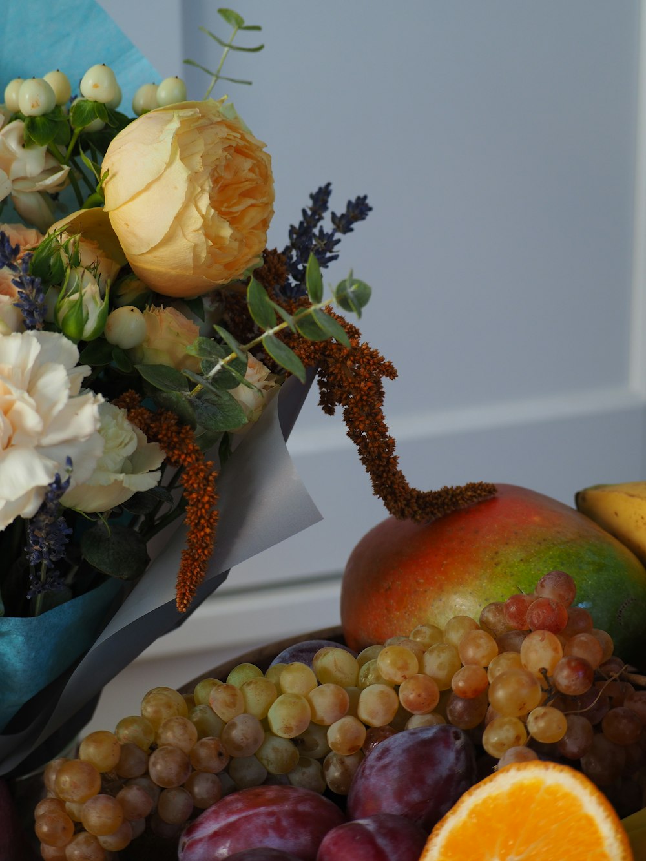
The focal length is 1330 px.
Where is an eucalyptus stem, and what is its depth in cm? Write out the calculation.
Position in the image: (221, 62)
Opposite edges: (205, 99), (237, 26)
Size in the image = √((237 - 205)² + (99 - 26)²) = 80 px
Physical size ≈ 3.2 cm
Distance = focal length · physical size / size in the image = 1330 · 3.2 / 80 = 53.2 cm
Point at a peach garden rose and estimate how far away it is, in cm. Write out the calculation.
Position in the image: (190, 197)
Opposite edges: (181, 103), (196, 294)
Size in the image = √((196 - 181)² + (294 - 103)²) = 192 px
Physical size ≈ 6.9 cm
Distance = focal length · physical size / size in the image = 1330 · 6.9 / 192 = 47.8 cm
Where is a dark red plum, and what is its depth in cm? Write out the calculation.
Position in the image: (415, 775)
Opposite edges: (347, 804), (473, 749)
Size in the image = √((473 - 347)² + (804 - 749)²) = 137 px
Physical size ≈ 4.7 cm
Distance = focal length · physical size / size in the image = 1330 · 4.7 / 137 = 45.6 cm
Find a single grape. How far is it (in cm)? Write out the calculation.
Position in the image: (515, 692)
Opposite edges: (489, 701), (539, 684)
Size in the image = √((539 - 489)² + (701 - 684)²) = 53 px
Physical size ≈ 1.9 cm
Distance = focal length · physical size / size in the image = 1330 · 1.9 / 53 = 47.7 cm
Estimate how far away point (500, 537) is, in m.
0.59
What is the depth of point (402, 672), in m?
0.50
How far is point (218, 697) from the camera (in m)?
0.50
